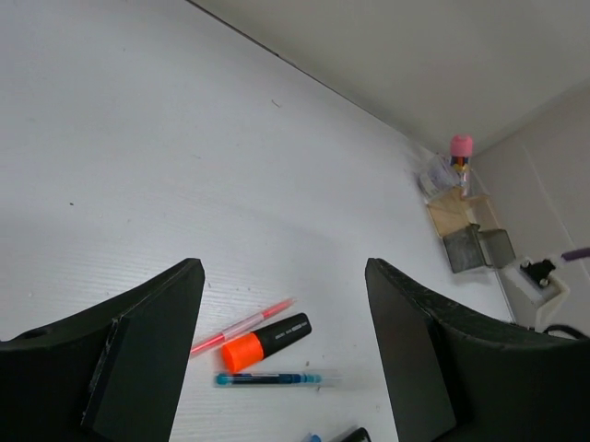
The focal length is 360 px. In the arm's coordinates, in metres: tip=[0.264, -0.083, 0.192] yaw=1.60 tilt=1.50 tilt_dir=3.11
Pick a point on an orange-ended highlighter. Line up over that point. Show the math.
Orange-ended highlighter: at (246, 350)
Where the gripper would land: (142, 356)
Gap right in the picture ≈ 0.080 m
Gap up in the picture ≈ 0.014 m
Picture right, in the arm's axes = (cos(yaw), sin(yaw)) = (cos(1.60), sin(1.60)) = (-0.029, 1.000)
Picture up, in the arm's axes = (-sin(yaw), cos(yaw)) = (-1.000, -0.029)
Move = gap right × picture right + gap up × picture up = 0.080 × (-0.029, 1.000) + 0.014 × (-1.000, -0.029) = (-0.016, 0.080) m
Goal = tip + move = (0.264, -0.083) + (-0.016, 0.080) = (0.248, -0.003) m
Distance to move = √((-0.016)² + 0.080²) = 0.082 m
Lined up before moving (within 0.02 m)? 0.082 ≥ 0.02, so no
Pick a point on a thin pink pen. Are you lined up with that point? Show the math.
Thin pink pen: at (254, 319)
Where the gripper would land: (142, 356)
Gap right in the picture ≈ 0.093 m
Gap up in the picture ≈ 0.047 m
Picture right, in the arm's axes = (cos(yaw), sin(yaw)) = (cos(1.60), sin(1.60)) = (-0.029, 1.000)
Picture up, in the arm's axes = (-sin(yaw), cos(yaw)) = (-1.000, -0.029)
Move = gap right × picture right + gap up × picture up = 0.093 × (-0.029, 1.000) + 0.047 × (-1.000, -0.029) = (-0.050, 0.092) m
Goal = tip + move = (0.264, -0.083) + (-0.050, 0.092) = (0.214, 0.009) m
Distance to move = √((-0.050)² + 0.092²) = 0.105 m
Lined up (within 0.02 m)? 0.105 ≥ 0.02, so no
